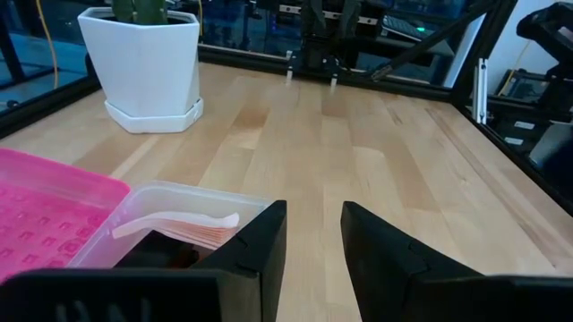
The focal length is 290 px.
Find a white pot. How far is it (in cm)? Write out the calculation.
Position in the image: (144, 55)
Opposite edges: (95, 71), (197, 66)
Size in the image = √((197 − 95)² + (71 − 66)²) = 102 px
Real size ≈ 12.2 cm
Depth = focal length × real size / size in the image = 290 × 12.2 / 102 = 34.7 cm
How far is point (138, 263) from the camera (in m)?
0.171
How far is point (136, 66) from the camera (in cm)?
33.2
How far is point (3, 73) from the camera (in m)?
2.600
